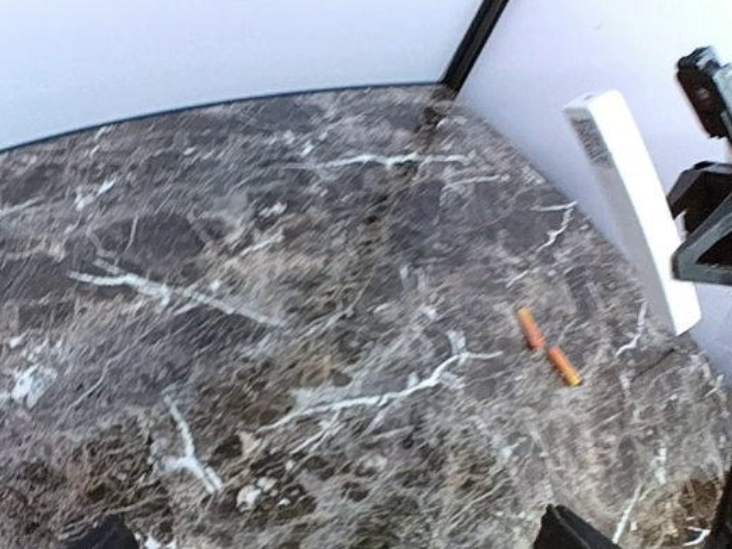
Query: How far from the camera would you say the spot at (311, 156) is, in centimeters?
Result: 50.1 centimeters
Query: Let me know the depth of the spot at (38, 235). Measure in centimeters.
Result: 31.6 centimeters
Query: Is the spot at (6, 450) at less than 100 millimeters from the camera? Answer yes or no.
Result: No
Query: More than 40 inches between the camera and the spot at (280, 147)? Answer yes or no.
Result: No
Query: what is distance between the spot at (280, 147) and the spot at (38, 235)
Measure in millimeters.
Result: 262 millimeters
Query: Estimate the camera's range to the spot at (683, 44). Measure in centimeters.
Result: 53.3 centimeters
